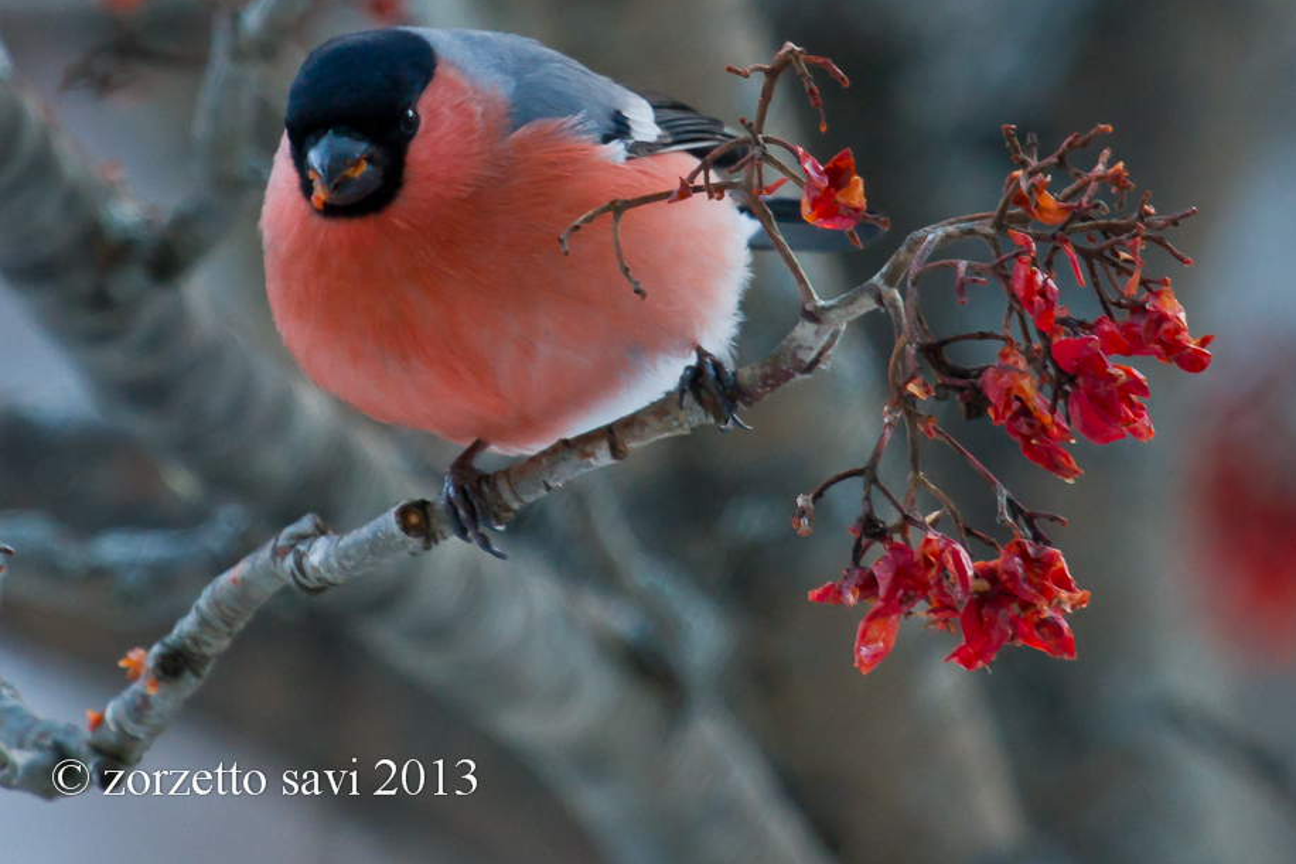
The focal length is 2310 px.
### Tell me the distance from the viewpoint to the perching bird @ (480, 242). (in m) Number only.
0.371

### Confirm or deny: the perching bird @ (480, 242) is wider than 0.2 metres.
nope

